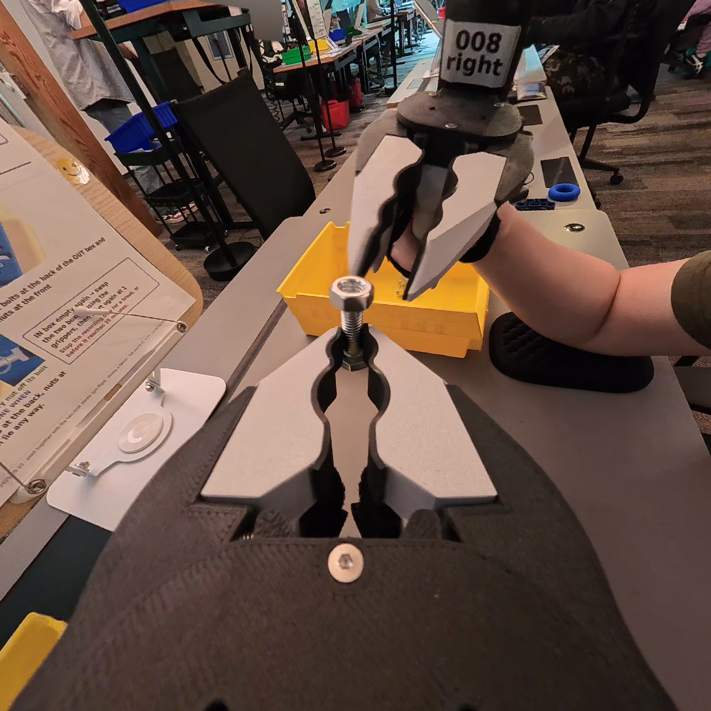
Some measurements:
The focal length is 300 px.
<question>What's the distance to the surface at <19, 461> from the camera position?</question>
<answer>247 mm</answer>
<question>What's the distance to the surface at <571, 125> from the camera position?</question>
<answer>1617 mm</answer>
<question>What's the distance to the surface at <98, 347> from the camera position?</question>
<answer>302 mm</answer>
<question>What's the distance to the surface at <128, 338> from the camera position?</question>
<answer>323 mm</answer>
<question>What's the distance to the surface at <686, 425> from the camera position?</question>
<answer>329 mm</answer>
<question>What's the distance to the surface at <588, 430> from the camera position?</question>
<answer>343 mm</answer>
<question>How far apart are the surface at <571, 125> and the surface at <98, 347> in real space, point to point?</question>
<answer>2306 mm</answer>
